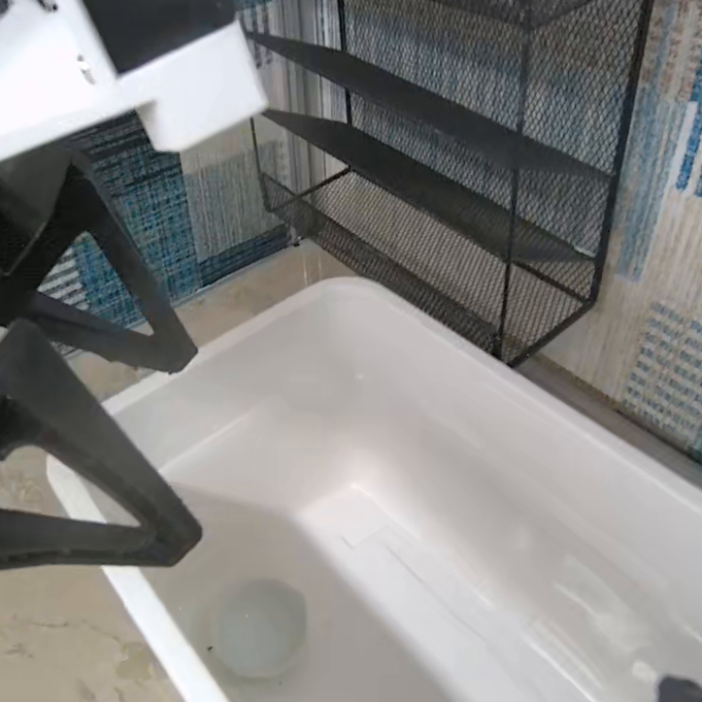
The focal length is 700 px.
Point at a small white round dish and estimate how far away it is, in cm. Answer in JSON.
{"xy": [258, 628], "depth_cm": 47.6}
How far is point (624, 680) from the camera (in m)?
0.404
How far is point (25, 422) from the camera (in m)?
0.148
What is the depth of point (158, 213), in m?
0.781
